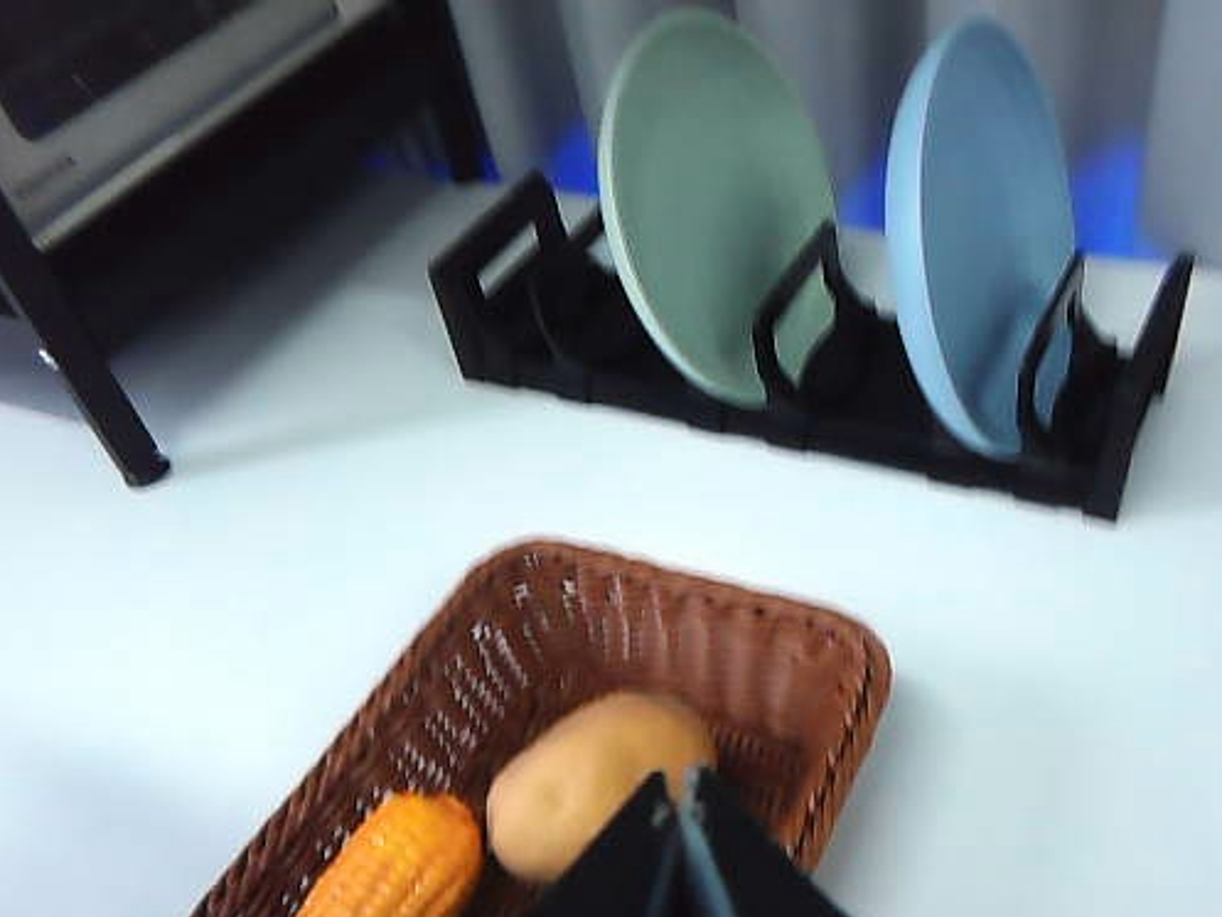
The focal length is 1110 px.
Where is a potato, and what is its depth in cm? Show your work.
Location: (566, 785)
Edge pixels: (493, 843), (687, 708)
Span in the image = √((687 − 493)² + (843 − 708)²) = 236 px
True span ≈ 8.7 cm
Depth = focal length × true span ÷ span in the image = 1110 × 8.7 ÷ 236 = 40.9 cm
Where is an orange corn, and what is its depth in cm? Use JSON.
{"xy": [384, 903], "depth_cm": 39.2}
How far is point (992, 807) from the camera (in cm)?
46.0
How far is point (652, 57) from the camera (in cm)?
56.6
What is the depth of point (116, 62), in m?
0.626
